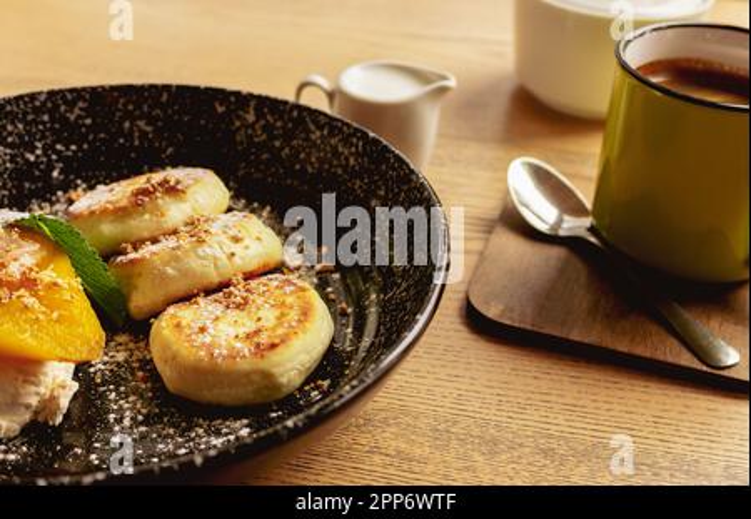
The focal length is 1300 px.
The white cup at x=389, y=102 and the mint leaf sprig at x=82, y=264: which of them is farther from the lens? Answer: white cup
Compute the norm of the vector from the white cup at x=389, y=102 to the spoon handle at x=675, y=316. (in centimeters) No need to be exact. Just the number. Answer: 17
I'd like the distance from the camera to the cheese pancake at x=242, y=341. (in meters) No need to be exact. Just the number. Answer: 0.45
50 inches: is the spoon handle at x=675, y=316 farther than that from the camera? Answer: no
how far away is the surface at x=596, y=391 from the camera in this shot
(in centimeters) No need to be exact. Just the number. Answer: 50
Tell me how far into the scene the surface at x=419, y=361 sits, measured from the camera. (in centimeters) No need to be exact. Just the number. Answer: 51
